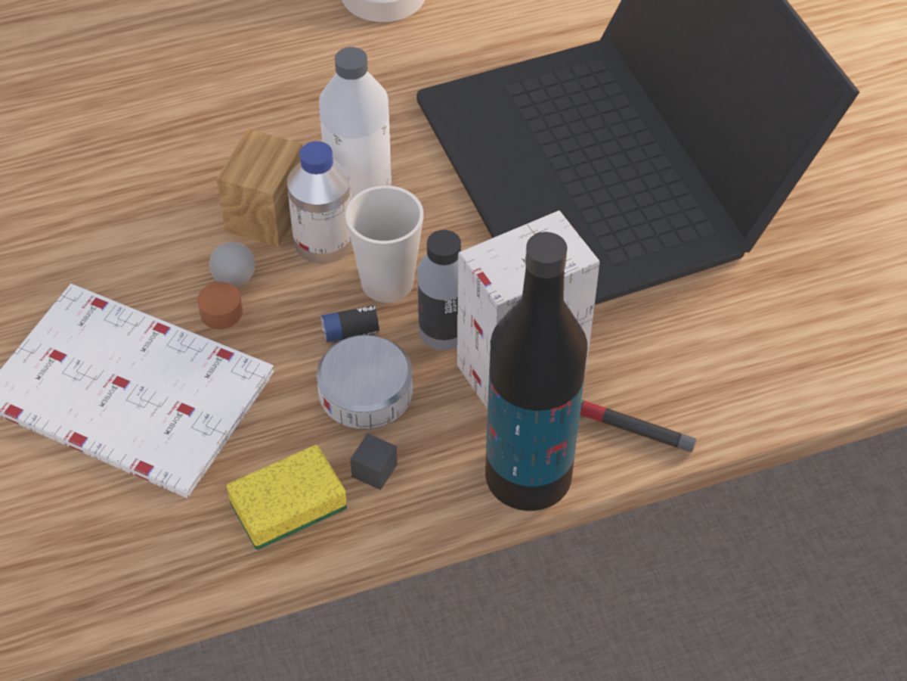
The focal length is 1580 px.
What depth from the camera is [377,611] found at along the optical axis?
2.144 m

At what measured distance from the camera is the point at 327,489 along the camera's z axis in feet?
4.377

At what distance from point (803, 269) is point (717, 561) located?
76.9cm

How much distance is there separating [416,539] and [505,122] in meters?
0.492

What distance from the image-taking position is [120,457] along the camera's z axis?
1376 millimetres

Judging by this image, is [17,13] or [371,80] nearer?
[371,80]

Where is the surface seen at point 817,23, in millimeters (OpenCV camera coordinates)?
(399, -347, 1737)

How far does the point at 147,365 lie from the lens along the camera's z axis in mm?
1437

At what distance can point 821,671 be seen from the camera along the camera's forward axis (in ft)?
6.868

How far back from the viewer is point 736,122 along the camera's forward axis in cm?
152.3

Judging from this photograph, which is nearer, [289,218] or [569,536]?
[289,218]

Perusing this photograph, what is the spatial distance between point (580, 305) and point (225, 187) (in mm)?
371

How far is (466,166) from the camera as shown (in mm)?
1586

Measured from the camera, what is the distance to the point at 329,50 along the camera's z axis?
170.7 cm

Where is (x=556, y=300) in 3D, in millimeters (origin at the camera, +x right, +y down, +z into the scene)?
(76, -29, 1170)

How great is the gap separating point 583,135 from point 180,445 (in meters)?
0.529
